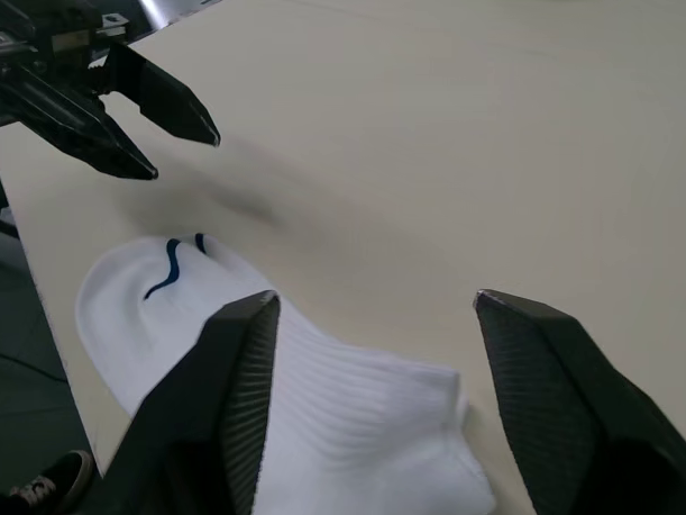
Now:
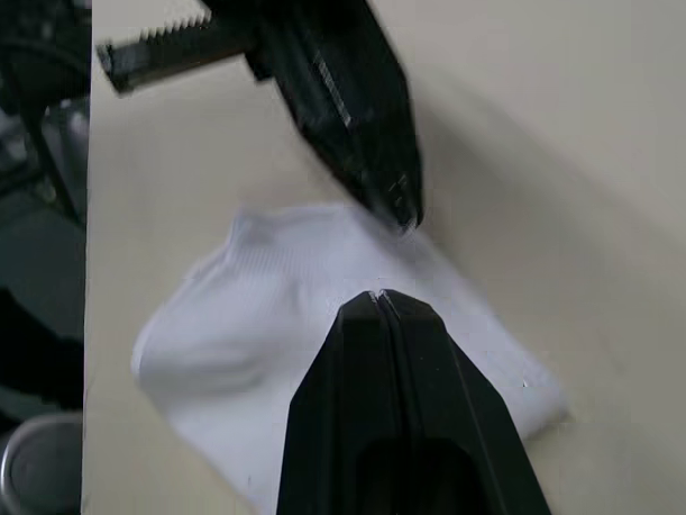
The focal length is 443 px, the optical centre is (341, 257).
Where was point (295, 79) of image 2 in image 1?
moved
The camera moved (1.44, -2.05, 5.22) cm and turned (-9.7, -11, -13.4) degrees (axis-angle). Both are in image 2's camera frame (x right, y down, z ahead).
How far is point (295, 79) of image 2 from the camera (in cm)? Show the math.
Same point in image 1: it moved, so can't triangulate
Estimated depth ~ 11.7 cm
